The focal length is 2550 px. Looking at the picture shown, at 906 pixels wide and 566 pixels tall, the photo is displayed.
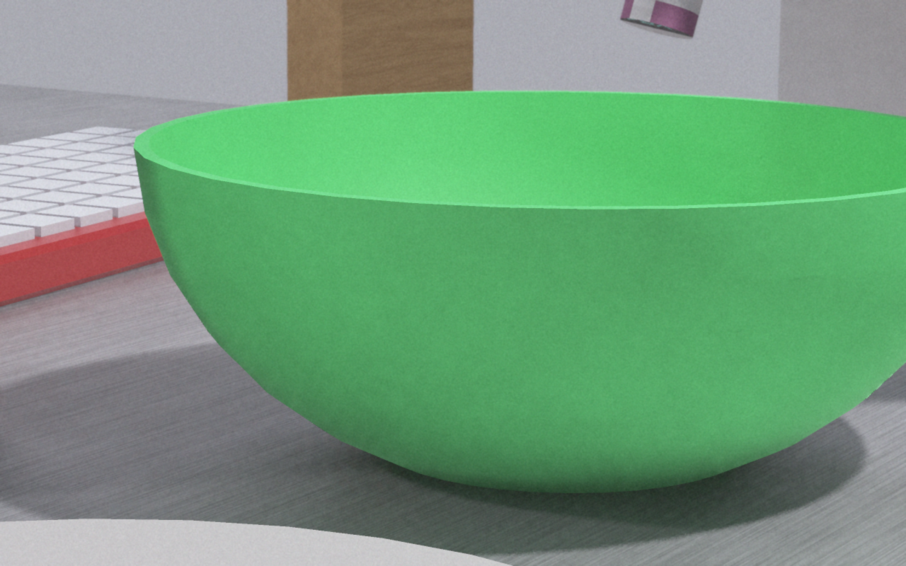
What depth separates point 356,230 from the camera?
18.05 inches

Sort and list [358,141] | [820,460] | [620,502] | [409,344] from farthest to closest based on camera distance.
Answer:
[358,141] > [820,460] > [620,502] > [409,344]

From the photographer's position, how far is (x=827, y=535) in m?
0.481

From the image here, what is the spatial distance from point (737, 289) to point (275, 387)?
101mm

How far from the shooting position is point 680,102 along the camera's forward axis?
0.615 meters

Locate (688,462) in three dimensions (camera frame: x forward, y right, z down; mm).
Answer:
(494, 46, 35)

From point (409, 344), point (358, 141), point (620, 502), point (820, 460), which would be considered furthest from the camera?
point (358, 141)

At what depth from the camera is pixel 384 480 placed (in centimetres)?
51.8

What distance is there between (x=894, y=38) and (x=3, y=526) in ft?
16.198

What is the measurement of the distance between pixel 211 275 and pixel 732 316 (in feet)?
0.335

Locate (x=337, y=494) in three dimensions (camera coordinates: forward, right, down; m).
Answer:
(0.507, -0.023, 0.042)

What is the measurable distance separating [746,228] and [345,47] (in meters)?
2.939

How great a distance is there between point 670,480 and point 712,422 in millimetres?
31

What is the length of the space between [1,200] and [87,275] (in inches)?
2.17

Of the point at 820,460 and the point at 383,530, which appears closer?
the point at 383,530

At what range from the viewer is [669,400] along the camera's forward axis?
0.470 metres

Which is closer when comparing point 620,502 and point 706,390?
point 706,390

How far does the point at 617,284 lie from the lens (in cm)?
45.2

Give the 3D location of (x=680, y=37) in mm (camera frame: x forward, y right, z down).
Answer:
(1020, 91, -98)

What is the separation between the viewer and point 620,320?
45.6 cm

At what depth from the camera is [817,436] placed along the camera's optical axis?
0.556m

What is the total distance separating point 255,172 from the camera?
58.6 cm
